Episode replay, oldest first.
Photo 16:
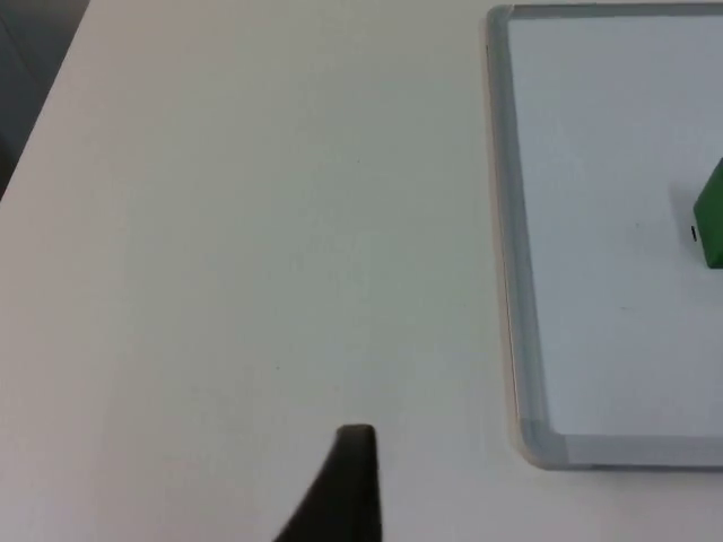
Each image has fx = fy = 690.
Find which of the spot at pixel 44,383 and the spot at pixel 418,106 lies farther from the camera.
The spot at pixel 418,106
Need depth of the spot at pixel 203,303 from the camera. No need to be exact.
0.44 metres
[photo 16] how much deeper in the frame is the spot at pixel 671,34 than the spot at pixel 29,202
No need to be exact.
0.08 metres
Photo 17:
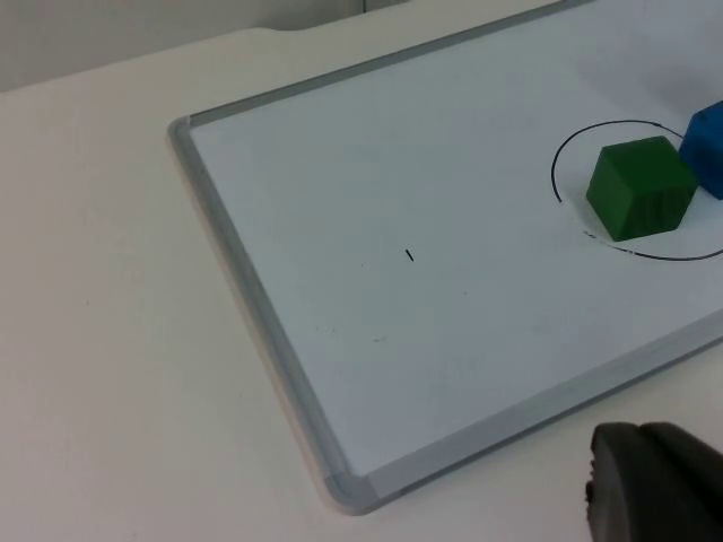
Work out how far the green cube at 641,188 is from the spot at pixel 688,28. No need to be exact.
0.31 metres
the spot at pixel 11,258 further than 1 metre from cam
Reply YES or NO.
NO
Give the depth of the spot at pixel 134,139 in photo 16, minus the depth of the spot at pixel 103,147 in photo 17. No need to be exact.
-0.08 metres
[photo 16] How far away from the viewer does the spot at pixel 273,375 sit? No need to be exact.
0.41 metres
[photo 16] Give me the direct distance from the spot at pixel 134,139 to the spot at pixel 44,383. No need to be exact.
0.20 metres
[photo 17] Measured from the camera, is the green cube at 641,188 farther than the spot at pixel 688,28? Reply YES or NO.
NO
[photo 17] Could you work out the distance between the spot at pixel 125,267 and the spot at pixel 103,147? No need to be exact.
0.15 metres
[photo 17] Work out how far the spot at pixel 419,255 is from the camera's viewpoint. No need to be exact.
0.51 metres
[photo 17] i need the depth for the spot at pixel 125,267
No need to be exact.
0.52 metres
